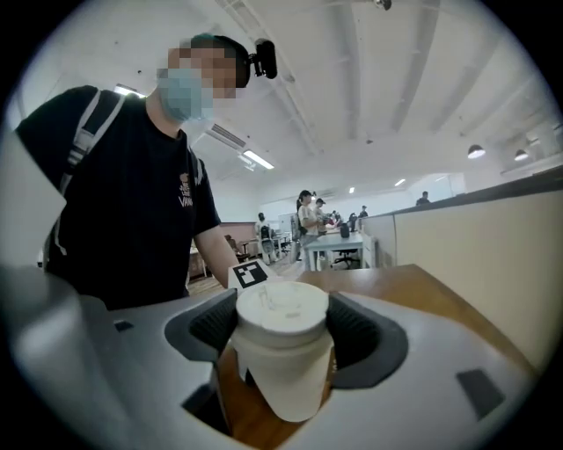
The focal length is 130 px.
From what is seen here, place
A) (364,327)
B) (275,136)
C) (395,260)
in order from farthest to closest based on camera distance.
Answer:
(275,136), (395,260), (364,327)

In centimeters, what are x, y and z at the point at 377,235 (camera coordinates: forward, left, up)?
(117.3, -94.4, -9.2)

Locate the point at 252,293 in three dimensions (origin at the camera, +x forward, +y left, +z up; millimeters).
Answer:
(108, 27, -59)

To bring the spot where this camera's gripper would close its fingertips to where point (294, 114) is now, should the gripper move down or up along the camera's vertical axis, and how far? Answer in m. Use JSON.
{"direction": "up", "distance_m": 2.433}

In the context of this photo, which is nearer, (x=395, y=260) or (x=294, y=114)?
(x=395, y=260)

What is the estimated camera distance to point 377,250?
1184mm

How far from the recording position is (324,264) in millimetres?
2589

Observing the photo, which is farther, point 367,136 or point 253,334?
point 367,136

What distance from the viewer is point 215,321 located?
75 mm

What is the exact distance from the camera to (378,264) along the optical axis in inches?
45.98

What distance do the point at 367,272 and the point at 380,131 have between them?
4584mm

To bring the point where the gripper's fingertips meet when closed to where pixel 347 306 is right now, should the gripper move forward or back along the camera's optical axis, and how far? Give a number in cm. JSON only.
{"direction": "back", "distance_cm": 2.7}

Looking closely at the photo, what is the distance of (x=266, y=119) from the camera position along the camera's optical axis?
8.263ft

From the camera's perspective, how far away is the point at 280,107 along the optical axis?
2.245 metres

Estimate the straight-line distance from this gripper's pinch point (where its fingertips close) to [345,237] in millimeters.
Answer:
1866

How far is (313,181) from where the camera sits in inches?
179.30

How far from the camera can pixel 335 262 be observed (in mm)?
2772

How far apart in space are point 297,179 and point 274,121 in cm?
236.7

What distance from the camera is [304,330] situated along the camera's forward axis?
7.7 centimetres

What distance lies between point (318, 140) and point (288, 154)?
1083 millimetres

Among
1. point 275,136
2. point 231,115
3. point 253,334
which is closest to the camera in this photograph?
point 253,334

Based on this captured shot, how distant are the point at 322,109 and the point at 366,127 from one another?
59.11 inches

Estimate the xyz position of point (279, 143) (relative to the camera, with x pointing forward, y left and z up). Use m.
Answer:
(3.480, 0.135, 2.414)

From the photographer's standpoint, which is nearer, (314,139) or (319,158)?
(314,139)

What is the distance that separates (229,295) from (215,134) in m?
3.021

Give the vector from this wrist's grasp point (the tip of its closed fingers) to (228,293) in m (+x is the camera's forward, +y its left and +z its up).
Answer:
(-0.010, 0.038, -0.002)

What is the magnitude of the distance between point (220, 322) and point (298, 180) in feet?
16.553
